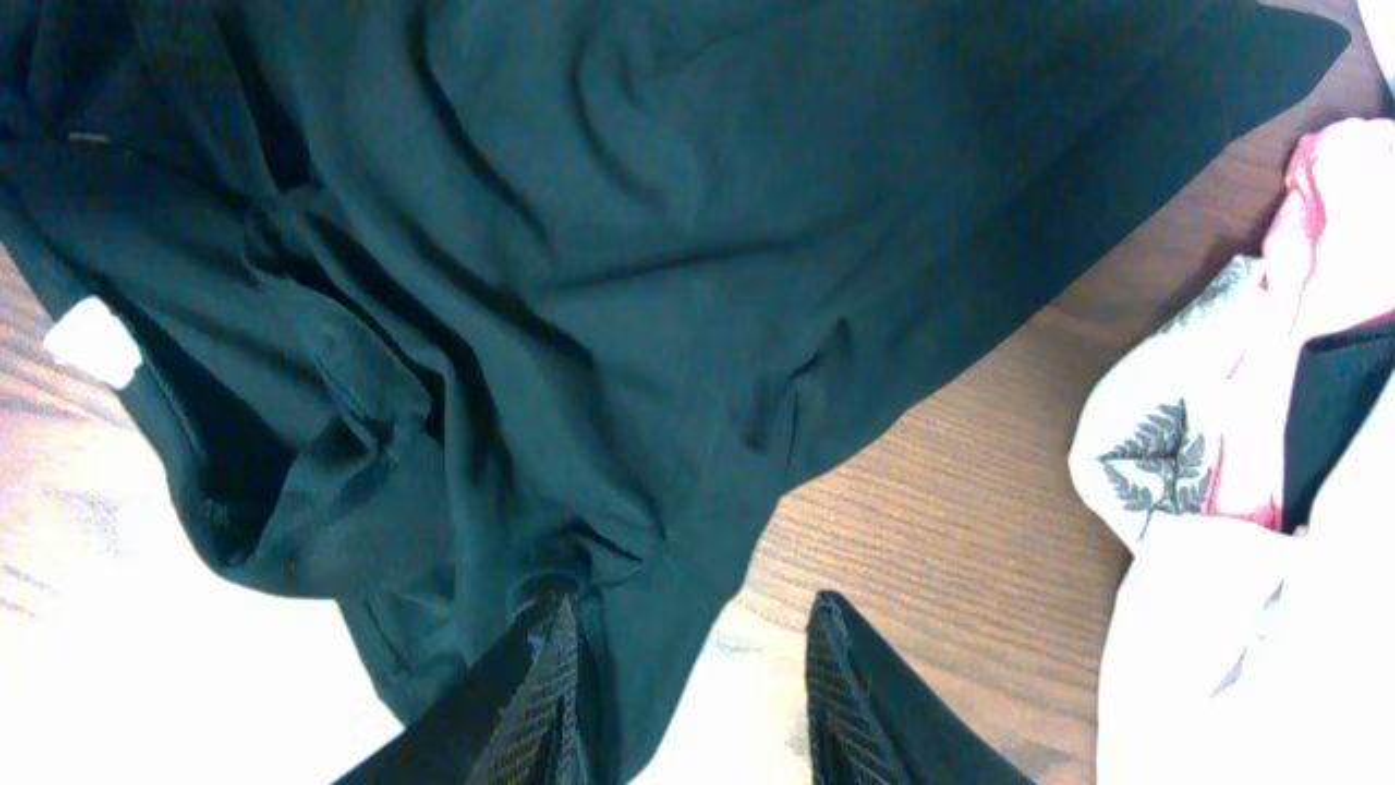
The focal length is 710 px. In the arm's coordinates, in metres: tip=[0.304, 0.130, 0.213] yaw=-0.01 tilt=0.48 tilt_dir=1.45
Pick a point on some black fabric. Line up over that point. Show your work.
Black fabric: at (1348, 358)
Where the gripper would land: (663, 491)
Error right in the image ~ 0.285 m
Error up in the image ~ 0.059 m
Image right, in the arm's axes = (cos(yaw), sin(yaw)) = (cos(-0.01), sin(-0.01)) = (1.000, -0.010)
Image up, in the arm's axes = (-sin(yaw), cos(yaw)) = (0.010, 1.000)
Move = error right * image right + error up * image up = 0.285 * (1.000, -0.010) + 0.059 * (0.010, 1.000) = (0.286, 0.056) m
Target = tip + move = (0.304, 0.130) + (0.286, 0.056) = (0.590, 0.186) m
Length of the move = sqrt(0.286**2 + 0.056**2) = 0.291 m
Lined up before the move (within 0.02 m)? 0.291 >= 0.02, so no
